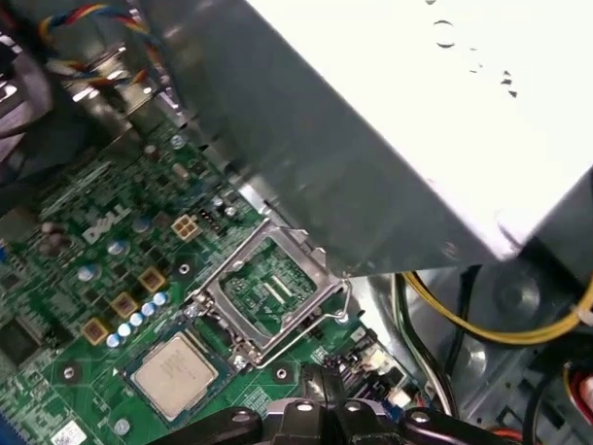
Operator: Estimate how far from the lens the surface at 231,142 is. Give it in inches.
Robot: 7.3 inches
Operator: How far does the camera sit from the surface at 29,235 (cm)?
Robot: 19.8 centimetres
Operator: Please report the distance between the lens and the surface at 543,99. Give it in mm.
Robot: 80 millimetres
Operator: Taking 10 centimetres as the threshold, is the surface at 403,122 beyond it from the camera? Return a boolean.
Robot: false
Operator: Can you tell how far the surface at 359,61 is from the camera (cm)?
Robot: 7.8 centimetres
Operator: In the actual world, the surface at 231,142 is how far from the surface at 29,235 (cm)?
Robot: 11.7 centimetres
